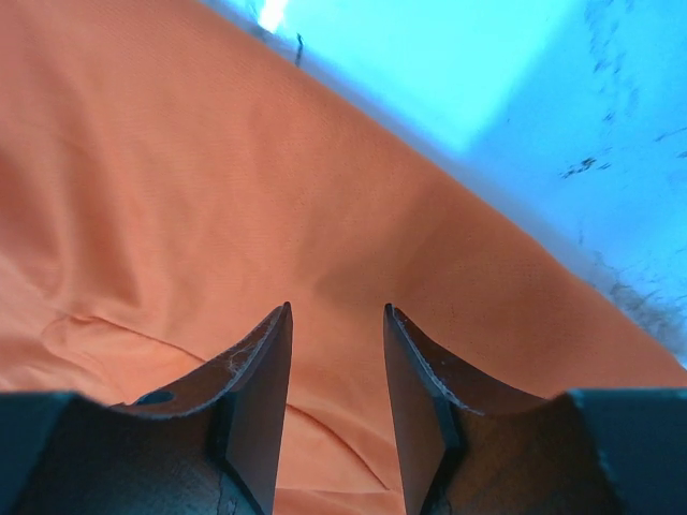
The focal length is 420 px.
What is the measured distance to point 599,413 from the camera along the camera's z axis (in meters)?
0.033

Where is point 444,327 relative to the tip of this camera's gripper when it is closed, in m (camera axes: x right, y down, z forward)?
(0.042, 0.006, 0.014)

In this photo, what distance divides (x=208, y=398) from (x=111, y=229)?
145mm

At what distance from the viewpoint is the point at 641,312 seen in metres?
0.143

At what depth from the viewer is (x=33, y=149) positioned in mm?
177

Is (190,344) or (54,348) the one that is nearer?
(190,344)

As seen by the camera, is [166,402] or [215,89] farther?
[215,89]

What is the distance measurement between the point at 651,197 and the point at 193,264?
0.552ft

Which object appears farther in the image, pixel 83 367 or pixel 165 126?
pixel 83 367

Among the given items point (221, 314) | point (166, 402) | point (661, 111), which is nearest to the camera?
point (166, 402)

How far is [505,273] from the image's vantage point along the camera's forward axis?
14.7 cm

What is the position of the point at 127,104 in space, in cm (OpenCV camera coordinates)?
(-8.0, -5.8, 15.6)

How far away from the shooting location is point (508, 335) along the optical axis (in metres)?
0.156

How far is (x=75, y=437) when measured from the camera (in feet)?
0.116

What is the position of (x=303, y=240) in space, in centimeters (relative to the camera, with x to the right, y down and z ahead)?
(-1.5, -0.7, 16.1)

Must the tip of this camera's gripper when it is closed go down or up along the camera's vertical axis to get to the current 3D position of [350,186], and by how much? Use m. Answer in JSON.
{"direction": "up", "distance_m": 0.046}

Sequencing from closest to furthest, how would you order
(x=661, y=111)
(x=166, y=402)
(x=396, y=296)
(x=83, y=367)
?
(x=166, y=402) → (x=661, y=111) → (x=396, y=296) → (x=83, y=367)

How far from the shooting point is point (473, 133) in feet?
0.416

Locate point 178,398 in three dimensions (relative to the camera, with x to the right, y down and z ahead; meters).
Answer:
(-0.028, 0.024, 0.072)

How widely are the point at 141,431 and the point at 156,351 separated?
187 millimetres

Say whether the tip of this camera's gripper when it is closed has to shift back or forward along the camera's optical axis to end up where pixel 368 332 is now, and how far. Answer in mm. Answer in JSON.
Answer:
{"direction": "forward", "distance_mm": 25}

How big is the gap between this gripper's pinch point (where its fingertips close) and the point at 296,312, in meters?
0.035

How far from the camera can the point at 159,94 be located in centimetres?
15.0

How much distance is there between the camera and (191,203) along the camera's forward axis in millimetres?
168

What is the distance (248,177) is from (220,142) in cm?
1.6

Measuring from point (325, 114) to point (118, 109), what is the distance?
0.083 meters

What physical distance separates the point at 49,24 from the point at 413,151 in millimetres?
136
